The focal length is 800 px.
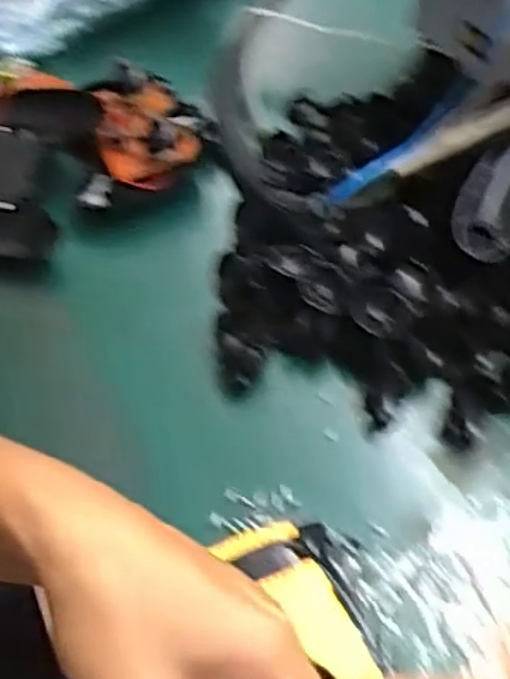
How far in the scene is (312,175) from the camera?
1.695 feet

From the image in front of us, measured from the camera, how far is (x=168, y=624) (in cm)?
24.2

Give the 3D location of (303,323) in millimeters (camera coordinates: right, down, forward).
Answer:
(27, -8, 442)

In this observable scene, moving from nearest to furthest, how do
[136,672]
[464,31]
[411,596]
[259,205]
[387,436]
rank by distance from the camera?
[136,672] → [411,596] → [387,436] → [259,205] → [464,31]

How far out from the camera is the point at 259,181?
52.6cm

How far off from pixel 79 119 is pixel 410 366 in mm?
278

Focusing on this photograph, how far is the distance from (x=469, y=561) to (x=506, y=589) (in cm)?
2.1

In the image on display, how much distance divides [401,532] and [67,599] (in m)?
0.191

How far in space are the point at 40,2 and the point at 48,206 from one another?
0.195 metres

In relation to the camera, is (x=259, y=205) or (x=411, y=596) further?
(x=259, y=205)

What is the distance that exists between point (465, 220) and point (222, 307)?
0.147 m

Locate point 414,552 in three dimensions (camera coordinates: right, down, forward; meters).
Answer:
(0.077, 0.103, 0.378)

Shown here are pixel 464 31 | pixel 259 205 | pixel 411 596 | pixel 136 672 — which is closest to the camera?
pixel 136 672

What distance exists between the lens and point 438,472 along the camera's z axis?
40.6 centimetres

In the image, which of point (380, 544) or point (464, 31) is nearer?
point (380, 544)

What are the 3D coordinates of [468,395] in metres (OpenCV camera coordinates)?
(0.115, 0.030, 0.423)

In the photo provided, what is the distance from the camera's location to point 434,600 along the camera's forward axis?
36.3 cm

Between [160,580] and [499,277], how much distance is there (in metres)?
0.283

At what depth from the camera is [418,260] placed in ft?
1.496

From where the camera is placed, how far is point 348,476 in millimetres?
407

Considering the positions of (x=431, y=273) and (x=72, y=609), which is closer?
(x=72, y=609)

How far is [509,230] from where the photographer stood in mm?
442

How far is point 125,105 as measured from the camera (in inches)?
21.62
